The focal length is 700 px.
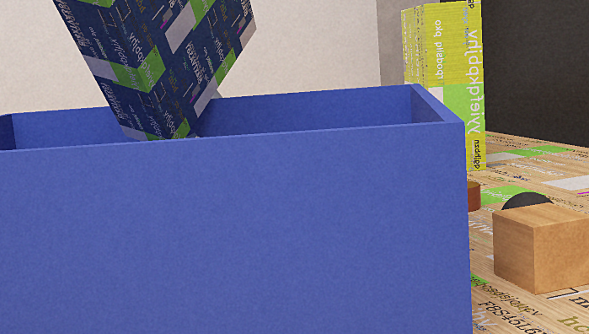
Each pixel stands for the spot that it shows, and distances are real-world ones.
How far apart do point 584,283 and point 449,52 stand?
41.3cm

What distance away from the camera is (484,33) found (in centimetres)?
142.4

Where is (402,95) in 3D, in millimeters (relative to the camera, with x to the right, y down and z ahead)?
(98, -64, 636)

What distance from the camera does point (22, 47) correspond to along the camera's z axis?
1.304 meters

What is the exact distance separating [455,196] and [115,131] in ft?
1.332

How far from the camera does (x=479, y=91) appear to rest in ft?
2.666

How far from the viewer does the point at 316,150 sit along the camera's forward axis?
35.8cm

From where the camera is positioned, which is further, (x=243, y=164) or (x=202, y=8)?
(x=202, y=8)

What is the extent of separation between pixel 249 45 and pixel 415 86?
87.1 centimetres

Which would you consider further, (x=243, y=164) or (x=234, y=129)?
(x=234, y=129)

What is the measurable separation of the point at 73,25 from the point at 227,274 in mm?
252

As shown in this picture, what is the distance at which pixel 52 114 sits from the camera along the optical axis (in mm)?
672

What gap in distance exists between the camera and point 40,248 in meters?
0.382

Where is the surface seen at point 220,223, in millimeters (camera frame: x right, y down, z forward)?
(-39, 30, 370)

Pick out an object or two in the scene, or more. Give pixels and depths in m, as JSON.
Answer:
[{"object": "block", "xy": [544, 247], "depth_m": 0.433}, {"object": "box", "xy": [450, 64], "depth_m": 0.807}]

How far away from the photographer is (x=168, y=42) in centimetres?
55.5

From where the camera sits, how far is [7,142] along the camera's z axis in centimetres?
66.5
